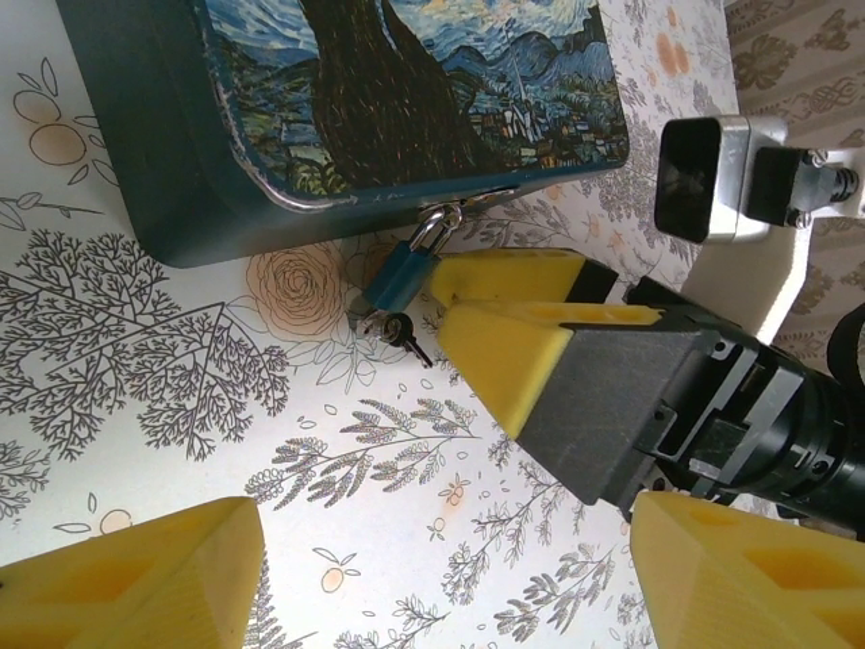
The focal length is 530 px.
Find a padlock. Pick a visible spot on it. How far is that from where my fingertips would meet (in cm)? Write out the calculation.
Where the fingertips would meet: at (447, 518), depth ≈ 9.4 cm
Padlock: at (403, 273), depth ≈ 18.5 cm
Ahead = object depth − fingertip depth = 18.5 − 9.4 = 9.1 cm
Right of the fingertips ≈ -1.4 cm
Down from the fingertips ≈ -5.2 cm
Total distance = √(ahead² + right² + down²) = √(9.1² + (-1.4)² + (-5.2)²) = 10.6 cm
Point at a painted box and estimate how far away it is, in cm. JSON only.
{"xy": [299, 122], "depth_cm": 10.5}
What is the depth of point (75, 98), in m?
0.144
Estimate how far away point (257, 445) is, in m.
0.168
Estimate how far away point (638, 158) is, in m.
0.402
